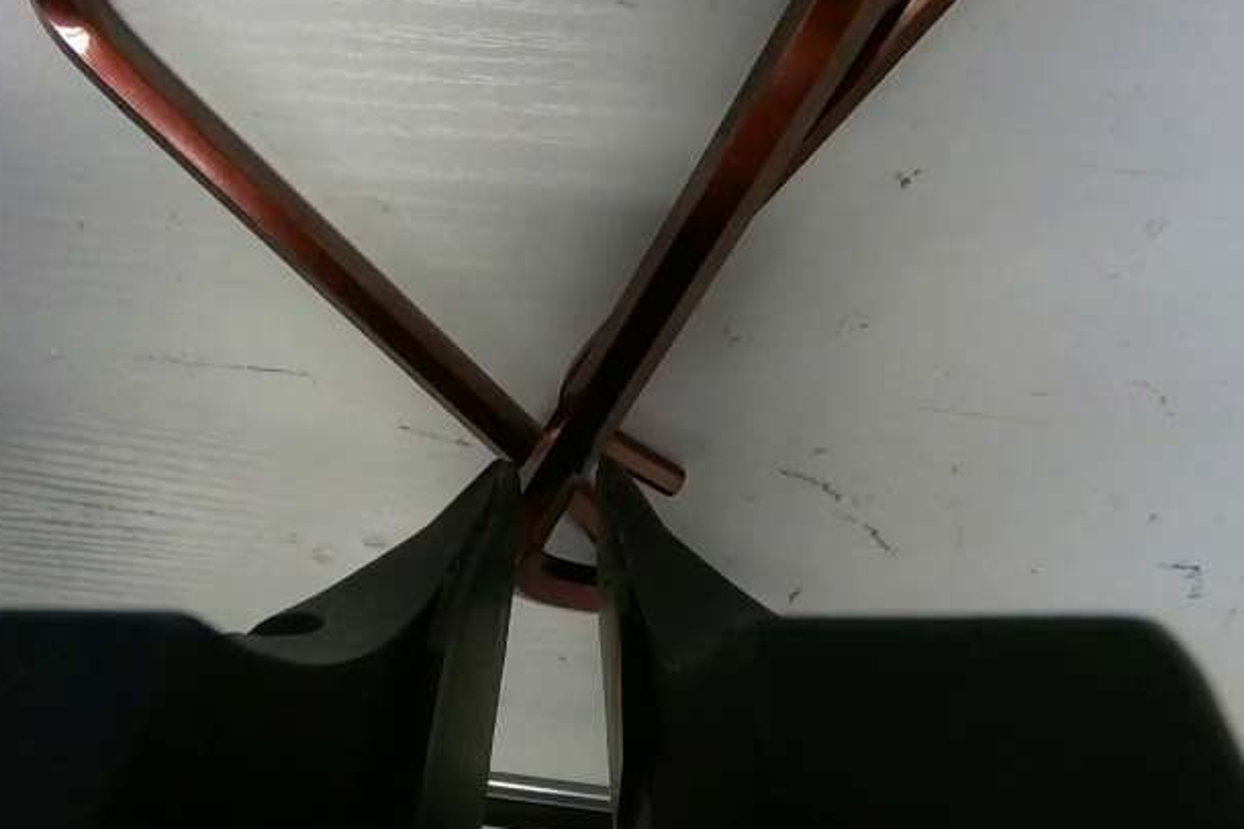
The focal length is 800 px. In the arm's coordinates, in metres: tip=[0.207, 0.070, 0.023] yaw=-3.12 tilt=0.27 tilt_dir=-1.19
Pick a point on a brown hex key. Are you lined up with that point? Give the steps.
Brown hex key: pixel (869, 1)
Where the gripper would land: (560, 464)
Gap right in the picture ≈ 0.041 m
Gap up in the picture ≈ 0.082 m
Picture right, in the arm's axes = (cos(yaw), sin(yaw)) = (cos(-3.12), sin(-3.12)) = (-1.000, -0.022)
Picture up, in the arm's axes = (-sin(yaw), cos(yaw)) = (0.022, -1.000)
Move = gap right × picture right + gap up × picture up = 0.041 × (-1.000, -0.022) + 0.082 × (0.022, -1.000) = (-0.039, -0.083) m
Goal = tip + move = (0.207, 0.070) + (-0.039, -0.083) = (0.168, -0.013) m
Distance to move = √((-0.039)² + (-0.083)²) = 0.092 m
Lined up (within 0.02 m)? 0.092 ≥ 0.02, so no
